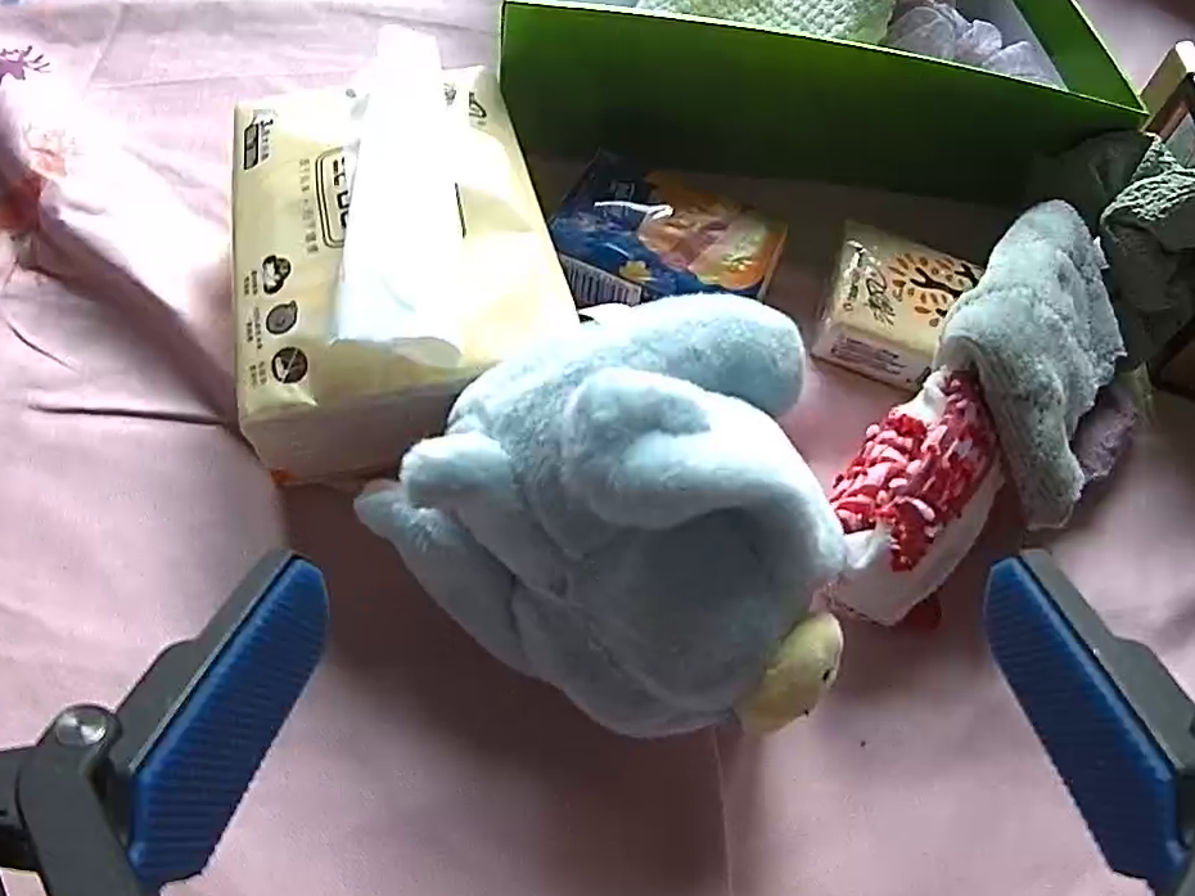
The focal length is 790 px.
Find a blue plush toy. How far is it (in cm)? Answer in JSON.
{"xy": [637, 521], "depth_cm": 14.2}
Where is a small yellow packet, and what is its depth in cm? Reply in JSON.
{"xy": [885, 297], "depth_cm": 25.7}
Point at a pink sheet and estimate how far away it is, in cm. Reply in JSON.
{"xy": [21, 455], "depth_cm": 18.4}
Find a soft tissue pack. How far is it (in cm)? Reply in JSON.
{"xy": [379, 262], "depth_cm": 17.9}
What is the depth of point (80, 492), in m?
0.185
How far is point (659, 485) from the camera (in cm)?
14.0
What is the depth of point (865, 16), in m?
0.315
